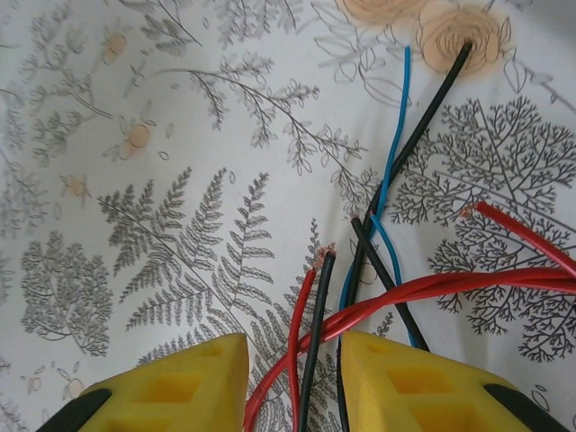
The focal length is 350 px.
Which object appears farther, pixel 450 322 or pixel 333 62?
pixel 333 62

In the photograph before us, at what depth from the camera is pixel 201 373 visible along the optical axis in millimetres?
70

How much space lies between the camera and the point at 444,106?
12.4 cm

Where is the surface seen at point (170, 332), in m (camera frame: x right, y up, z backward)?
(-0.051, -0.049, -0.147)

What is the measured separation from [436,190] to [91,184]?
161 mm

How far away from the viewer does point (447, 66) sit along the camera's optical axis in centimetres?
12.6

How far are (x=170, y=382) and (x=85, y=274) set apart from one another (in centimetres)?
12.2

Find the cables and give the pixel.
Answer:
(432, 290)

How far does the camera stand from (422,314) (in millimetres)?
116

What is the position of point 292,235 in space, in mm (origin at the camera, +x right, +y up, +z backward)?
(1, -8, -136)

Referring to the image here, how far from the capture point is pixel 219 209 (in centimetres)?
14.9

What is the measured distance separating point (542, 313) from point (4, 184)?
0.263 m

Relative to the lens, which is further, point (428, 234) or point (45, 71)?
point (45, 71)

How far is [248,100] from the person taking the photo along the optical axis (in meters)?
0.152

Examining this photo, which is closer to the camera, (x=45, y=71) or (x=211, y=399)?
(x=211, y=399)

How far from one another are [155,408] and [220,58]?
14.7 cm

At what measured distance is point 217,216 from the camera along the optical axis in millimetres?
148

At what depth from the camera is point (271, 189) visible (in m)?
0.142
